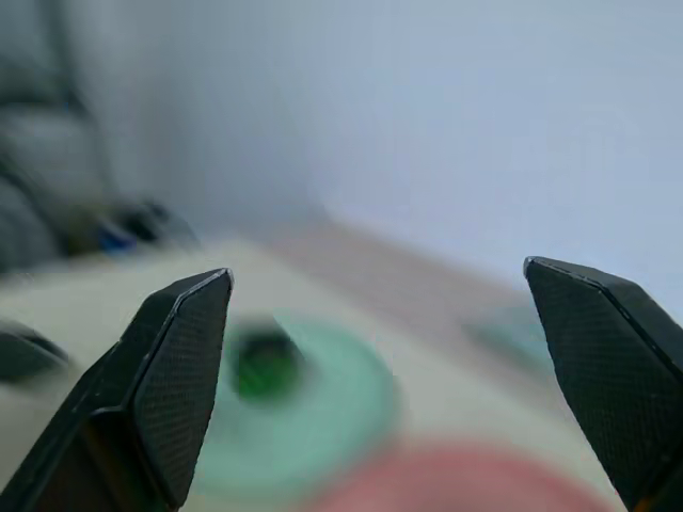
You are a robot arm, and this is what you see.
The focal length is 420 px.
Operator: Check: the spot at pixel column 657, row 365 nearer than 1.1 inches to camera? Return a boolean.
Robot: False
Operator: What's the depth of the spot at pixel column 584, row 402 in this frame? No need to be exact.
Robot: Around 3 inches.
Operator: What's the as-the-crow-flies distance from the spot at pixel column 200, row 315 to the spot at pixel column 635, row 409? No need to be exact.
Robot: Around 3 inches.
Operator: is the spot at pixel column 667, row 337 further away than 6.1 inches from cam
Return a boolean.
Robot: False
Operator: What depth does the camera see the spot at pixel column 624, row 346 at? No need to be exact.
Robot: Around 3 inches.
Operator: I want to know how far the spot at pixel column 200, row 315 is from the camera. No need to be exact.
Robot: Around 3 inches.
